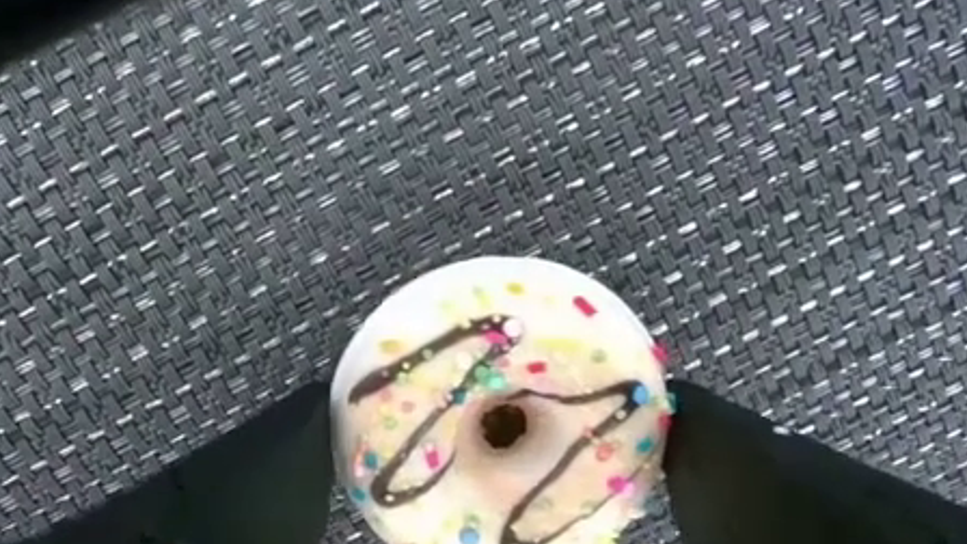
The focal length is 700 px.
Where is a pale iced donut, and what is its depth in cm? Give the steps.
Location: (504, 398)
Edge pixels: (335, 420), (668, 420)
Size in the image = 668 - 335 = 333 px
Actual size ~ 4.6 cm
Depth = focal length * actual size / size in the image = 700 * 4.6 / 333 = 9.7 cm
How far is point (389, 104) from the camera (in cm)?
10.2
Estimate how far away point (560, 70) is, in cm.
10.2
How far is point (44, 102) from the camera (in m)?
0.10
